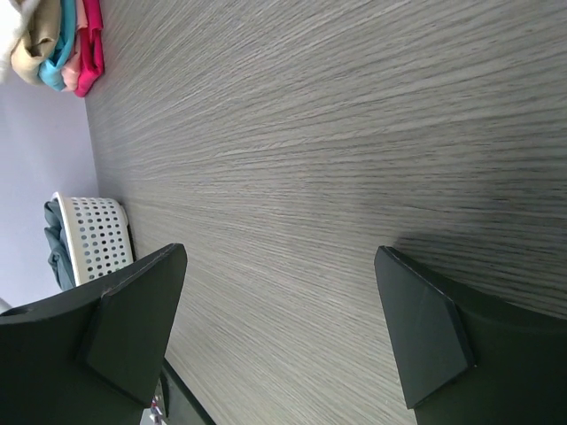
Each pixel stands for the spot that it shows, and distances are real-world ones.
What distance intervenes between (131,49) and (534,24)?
408 millimetres

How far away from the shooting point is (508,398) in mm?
64

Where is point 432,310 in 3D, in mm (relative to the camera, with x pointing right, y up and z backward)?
(40, -26, -93)

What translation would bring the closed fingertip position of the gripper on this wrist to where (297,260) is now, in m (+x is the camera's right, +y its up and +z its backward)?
(0.010, -0.010, -0.054)

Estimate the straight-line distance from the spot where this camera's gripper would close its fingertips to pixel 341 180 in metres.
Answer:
0.047

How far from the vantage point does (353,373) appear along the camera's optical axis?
0.590 ft

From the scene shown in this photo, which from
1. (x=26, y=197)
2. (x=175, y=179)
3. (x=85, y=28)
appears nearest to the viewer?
(x=175, y=179)

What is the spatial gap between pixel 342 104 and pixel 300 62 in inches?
1.46

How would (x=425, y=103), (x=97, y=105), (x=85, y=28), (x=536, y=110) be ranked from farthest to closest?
1. (x=97, y=105)
2. (x=85, y=28)
3. (x=425, y=103)
4. (x=536, y=110)

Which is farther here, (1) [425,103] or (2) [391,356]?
(2) [391,356]

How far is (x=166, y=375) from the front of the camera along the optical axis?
1.606 feet

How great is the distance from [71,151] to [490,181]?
0.839 metres

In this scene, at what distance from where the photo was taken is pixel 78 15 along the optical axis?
1.567 ft

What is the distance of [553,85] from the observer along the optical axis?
3.78 inches

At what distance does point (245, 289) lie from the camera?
0.852ft

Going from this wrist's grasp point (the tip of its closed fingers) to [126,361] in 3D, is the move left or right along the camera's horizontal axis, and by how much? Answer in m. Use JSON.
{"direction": "left", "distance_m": 0.041}

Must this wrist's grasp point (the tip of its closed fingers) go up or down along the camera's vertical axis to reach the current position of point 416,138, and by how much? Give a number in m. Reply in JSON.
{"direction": "up", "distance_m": 0.046}

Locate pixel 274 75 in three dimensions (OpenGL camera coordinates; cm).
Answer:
(-0.6, 7.6, -19.4)

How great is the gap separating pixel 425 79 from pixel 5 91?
0.837 m

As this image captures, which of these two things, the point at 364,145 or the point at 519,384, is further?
the point at 364,145

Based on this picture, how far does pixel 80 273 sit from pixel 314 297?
412mm

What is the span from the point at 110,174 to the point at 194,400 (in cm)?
39.1

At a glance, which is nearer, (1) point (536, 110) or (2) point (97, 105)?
(1) point (536, 110)

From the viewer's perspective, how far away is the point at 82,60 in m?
0.503

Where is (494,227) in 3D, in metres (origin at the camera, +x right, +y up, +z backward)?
(0.069, -0.005, -0.114)

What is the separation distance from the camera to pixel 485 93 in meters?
0.110

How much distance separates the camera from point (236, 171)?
0.244 meters
